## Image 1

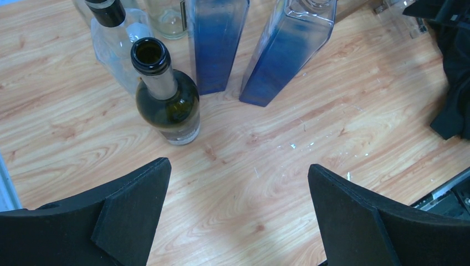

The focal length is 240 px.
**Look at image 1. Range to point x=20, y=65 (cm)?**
43.3

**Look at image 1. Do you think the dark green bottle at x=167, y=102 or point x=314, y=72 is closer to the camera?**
dark green bottle at x=167, y=102

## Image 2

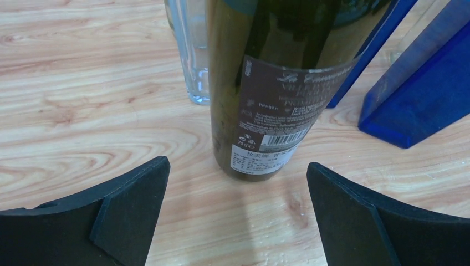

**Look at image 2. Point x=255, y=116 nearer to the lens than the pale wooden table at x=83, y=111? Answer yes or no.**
Yes.

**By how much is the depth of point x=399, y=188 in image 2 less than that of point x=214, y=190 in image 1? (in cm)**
21.0

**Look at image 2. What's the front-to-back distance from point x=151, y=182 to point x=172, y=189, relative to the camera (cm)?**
10.1

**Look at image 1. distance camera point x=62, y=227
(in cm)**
6.1

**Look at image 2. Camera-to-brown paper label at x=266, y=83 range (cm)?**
9.9

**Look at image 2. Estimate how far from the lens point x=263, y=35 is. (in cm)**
8.0

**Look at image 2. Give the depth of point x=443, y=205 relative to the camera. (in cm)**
23.5

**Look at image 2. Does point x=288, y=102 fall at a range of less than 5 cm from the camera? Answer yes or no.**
No.

